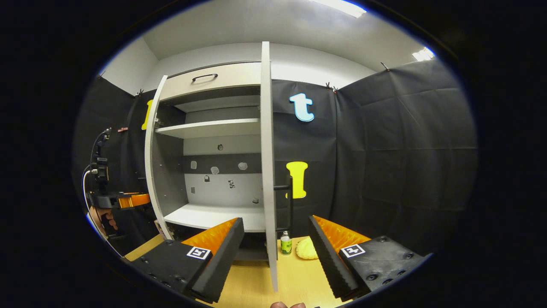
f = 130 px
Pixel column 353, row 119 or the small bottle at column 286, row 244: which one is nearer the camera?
The small bottle at column 286, row 244.

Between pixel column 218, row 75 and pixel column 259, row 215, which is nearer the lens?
Pixel column 218, row 75.

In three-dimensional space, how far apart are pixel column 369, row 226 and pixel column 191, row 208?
About 115.4 centimeters.

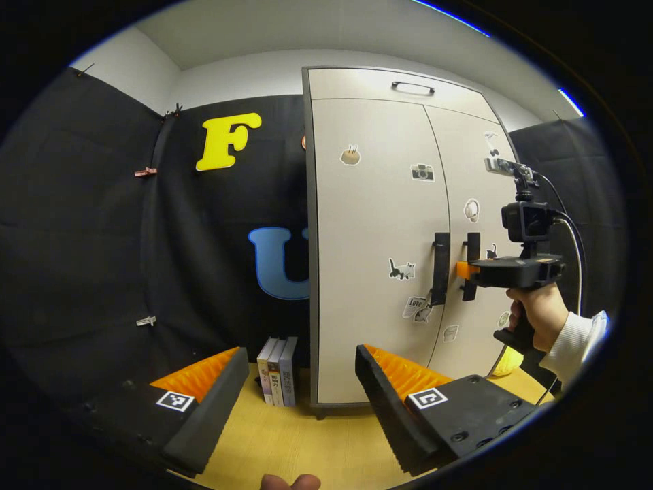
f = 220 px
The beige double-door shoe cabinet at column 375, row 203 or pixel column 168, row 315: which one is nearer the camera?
The beige double-door shoe cabinet at column 375, row 203.

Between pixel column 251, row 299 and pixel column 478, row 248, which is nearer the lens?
Pixel column 478, row 248.

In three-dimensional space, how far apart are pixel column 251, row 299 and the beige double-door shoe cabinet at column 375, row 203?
About 65.3 centimeters.

